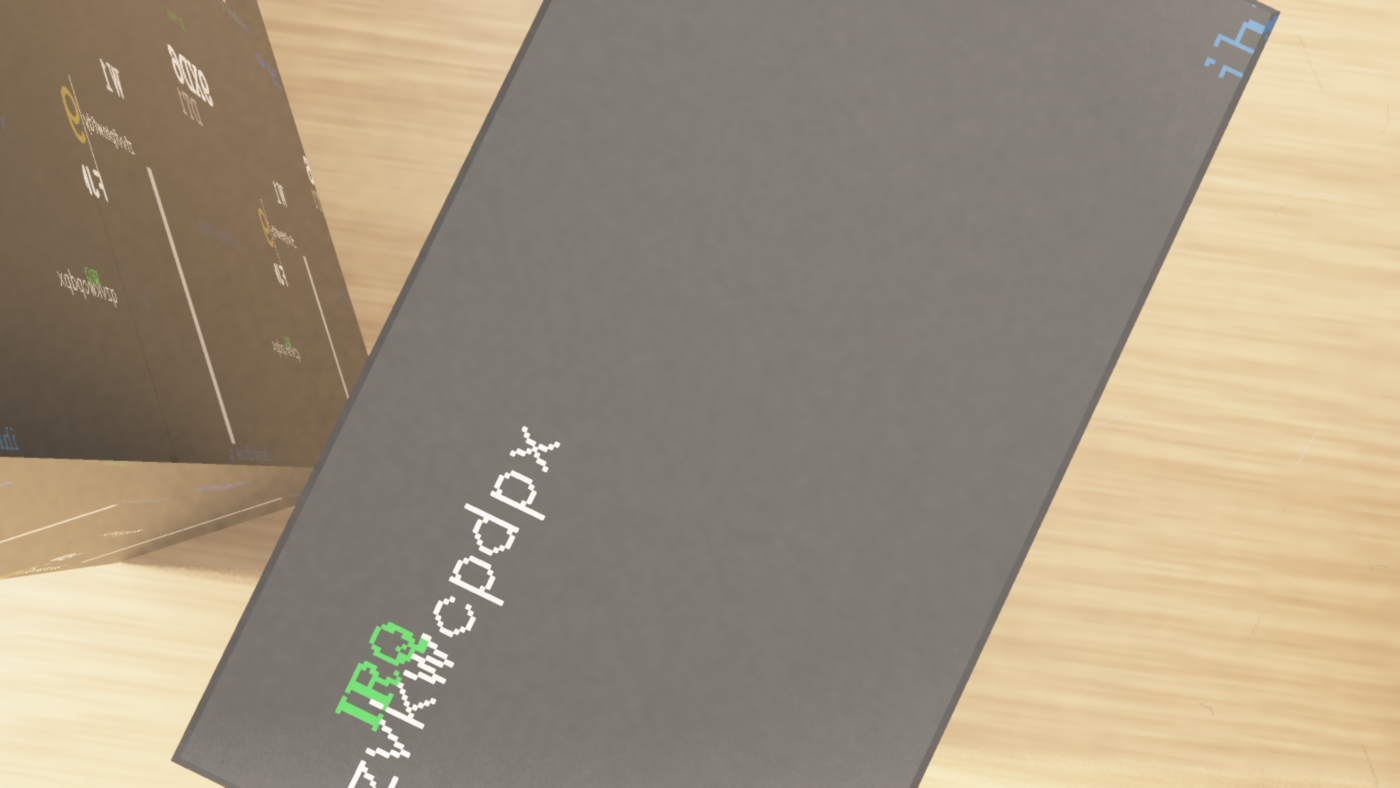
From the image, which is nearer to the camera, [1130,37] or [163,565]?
[1130,37]

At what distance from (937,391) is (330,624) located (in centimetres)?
5.3

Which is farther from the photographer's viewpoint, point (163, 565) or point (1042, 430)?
point (163, 565)

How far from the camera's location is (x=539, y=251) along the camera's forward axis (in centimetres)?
13.9

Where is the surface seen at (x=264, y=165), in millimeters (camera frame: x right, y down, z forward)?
(-72, -38, 279)

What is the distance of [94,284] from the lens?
0.172 metres

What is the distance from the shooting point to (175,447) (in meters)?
0.181

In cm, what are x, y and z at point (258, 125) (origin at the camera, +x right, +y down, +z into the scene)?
(-7.5, -4.5, 28.5)

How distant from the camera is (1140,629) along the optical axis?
319 mm

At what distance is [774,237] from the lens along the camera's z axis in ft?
0.455

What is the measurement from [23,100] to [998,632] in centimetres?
20.9

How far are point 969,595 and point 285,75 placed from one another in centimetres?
22.6

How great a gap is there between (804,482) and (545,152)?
3.4cm

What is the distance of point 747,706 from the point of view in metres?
0.137

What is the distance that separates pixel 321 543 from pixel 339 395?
14.6 centimetres

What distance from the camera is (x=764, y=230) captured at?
5.46 inches

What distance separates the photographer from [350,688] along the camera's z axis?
0.137 m

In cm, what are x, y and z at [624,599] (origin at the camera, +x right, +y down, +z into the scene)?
(-0.6, 1.7, 13.7)

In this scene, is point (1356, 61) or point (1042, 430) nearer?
point (1042, 430)

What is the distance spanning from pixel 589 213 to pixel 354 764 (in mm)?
49

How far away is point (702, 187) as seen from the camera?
5.47 inches
